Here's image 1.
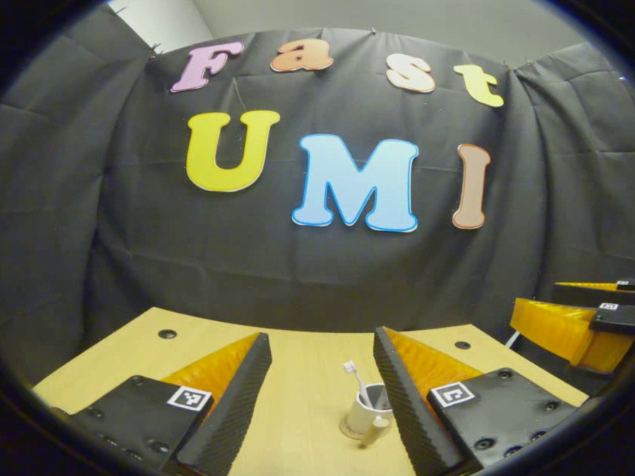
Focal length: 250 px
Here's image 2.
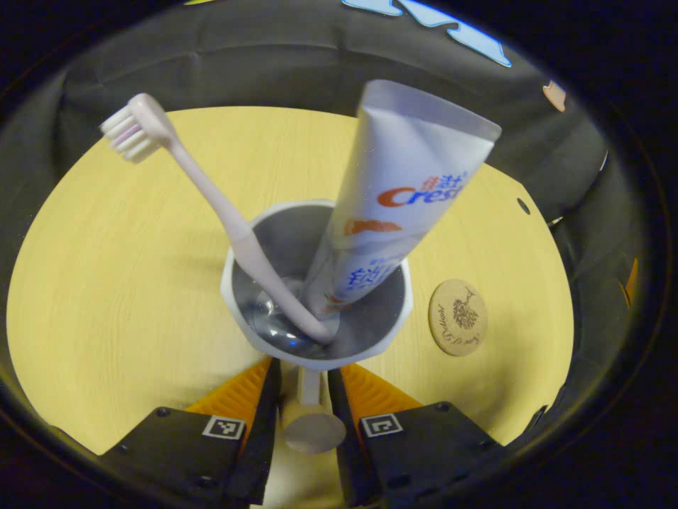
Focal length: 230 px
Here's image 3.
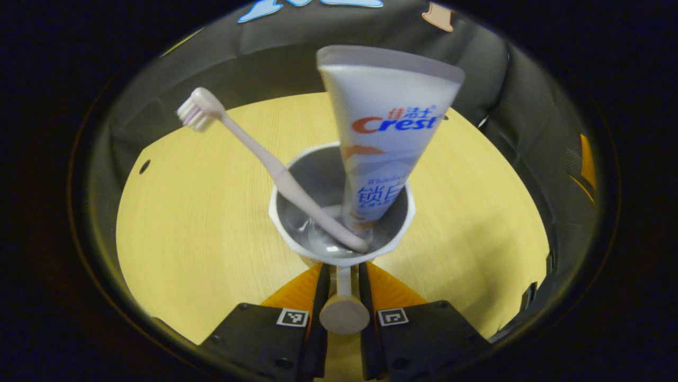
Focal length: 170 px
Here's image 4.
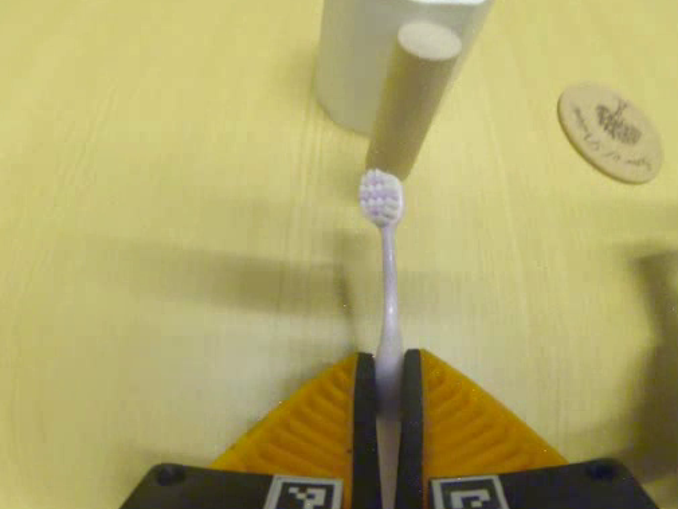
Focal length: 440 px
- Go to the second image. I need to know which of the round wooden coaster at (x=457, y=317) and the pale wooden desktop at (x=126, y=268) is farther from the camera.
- I'd go with the round wooden coaster.
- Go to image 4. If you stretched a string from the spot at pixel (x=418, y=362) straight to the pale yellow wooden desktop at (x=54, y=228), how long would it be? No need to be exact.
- About 18 cm apart.
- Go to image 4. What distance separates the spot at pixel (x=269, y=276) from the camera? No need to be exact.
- Maybe 18 cm.
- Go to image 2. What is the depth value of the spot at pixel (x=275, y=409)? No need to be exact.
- Roughly 8 cm from the viewpoint.
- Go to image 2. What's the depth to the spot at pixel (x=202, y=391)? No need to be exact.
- Depth: 12 cm.
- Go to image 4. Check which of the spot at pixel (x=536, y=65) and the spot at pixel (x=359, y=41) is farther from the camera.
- It's the spot at pixel (x=536, y=65).
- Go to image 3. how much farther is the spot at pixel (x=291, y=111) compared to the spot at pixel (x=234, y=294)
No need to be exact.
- About 17 cm.
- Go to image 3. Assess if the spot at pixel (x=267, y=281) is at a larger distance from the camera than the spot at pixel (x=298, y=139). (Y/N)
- N.
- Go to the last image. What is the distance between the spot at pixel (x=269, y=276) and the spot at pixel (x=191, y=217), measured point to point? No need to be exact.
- About 5 cm.
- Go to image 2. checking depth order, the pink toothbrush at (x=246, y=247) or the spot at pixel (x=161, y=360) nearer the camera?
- It's the pink toothbrush at (x=246, y=247).
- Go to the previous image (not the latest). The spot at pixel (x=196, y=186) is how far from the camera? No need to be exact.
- It's about 20 cm away.
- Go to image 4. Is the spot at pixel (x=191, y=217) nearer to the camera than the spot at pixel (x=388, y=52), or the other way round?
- The spot at pixel (x=388, y=52) is nearer the lens.
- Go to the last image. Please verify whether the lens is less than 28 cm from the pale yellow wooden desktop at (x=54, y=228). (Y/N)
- Y.
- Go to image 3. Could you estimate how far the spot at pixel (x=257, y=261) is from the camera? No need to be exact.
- Depth: 16 cm.
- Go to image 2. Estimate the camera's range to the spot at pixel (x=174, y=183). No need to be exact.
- Estimated at 20 cm.
